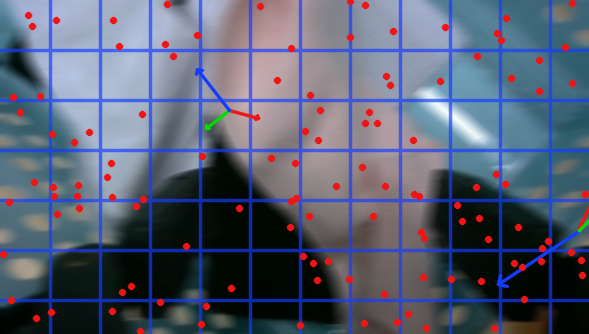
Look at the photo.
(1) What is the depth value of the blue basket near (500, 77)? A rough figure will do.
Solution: Approx. 14cm
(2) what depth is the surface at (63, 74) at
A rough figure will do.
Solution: Approx. 14cm
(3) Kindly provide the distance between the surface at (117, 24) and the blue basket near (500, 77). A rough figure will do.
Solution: Approx. 18cm
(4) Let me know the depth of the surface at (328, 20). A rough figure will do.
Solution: Approx. 11cm
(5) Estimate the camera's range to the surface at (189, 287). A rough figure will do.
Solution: Approx. 14cm
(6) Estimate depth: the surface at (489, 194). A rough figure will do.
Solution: Approx. 7cm
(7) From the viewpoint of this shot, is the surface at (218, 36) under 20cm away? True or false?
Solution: True
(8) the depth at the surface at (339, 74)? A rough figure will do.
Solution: Approx. 12cm
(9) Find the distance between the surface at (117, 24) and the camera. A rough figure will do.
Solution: Approx. 13cm
